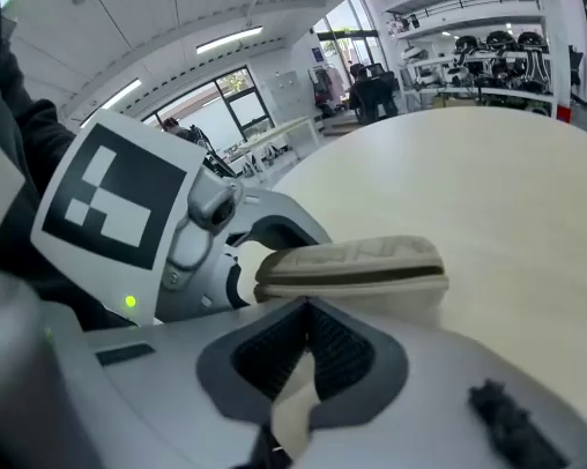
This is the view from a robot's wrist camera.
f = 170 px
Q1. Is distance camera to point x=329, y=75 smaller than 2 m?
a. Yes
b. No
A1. b

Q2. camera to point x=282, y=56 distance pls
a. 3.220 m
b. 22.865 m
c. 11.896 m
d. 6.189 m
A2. a

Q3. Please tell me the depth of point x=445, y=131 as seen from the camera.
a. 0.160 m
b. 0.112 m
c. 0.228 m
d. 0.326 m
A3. d

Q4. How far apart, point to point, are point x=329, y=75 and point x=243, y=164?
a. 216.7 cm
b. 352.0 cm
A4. b

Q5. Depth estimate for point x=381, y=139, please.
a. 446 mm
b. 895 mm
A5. a

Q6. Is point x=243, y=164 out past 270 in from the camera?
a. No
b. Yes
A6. a

